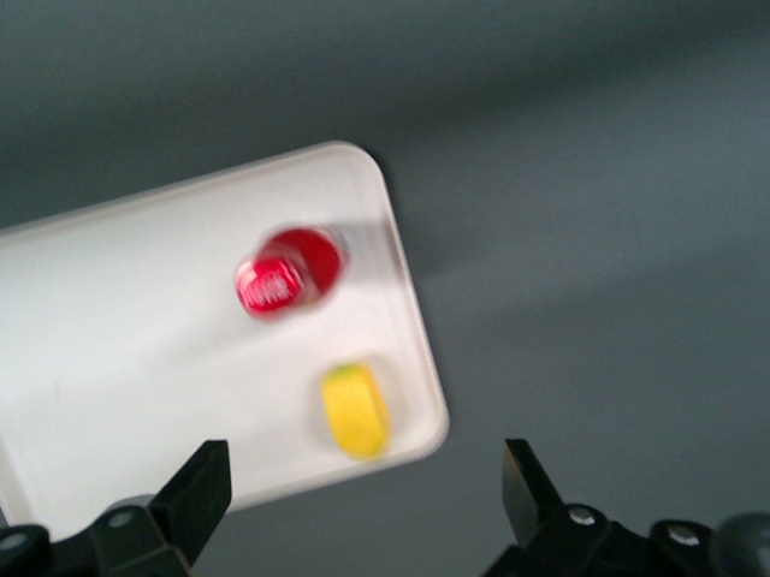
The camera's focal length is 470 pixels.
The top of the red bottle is 13.6cm above the table.
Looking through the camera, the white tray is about 37.6cm away.
